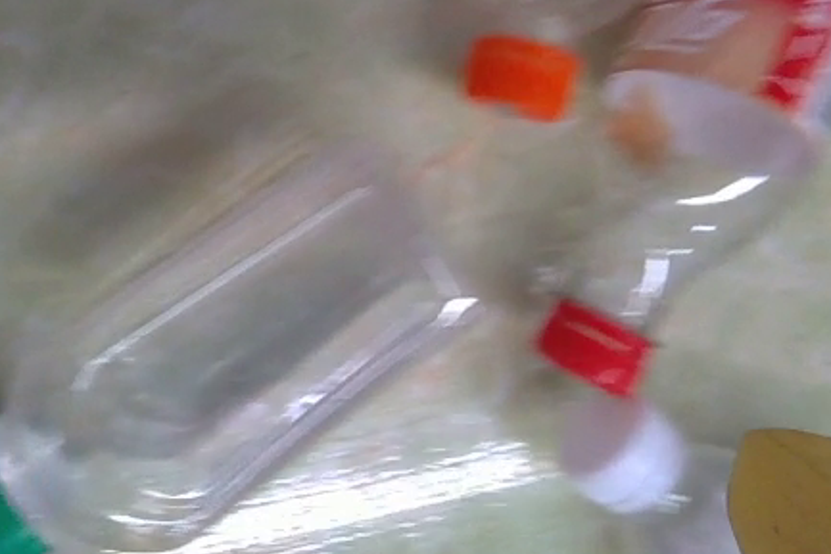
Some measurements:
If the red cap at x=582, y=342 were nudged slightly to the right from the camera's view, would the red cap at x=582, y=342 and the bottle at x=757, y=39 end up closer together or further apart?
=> closer together
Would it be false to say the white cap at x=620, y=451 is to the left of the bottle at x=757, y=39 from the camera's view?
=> no
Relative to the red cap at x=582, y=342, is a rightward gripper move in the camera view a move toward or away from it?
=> toward
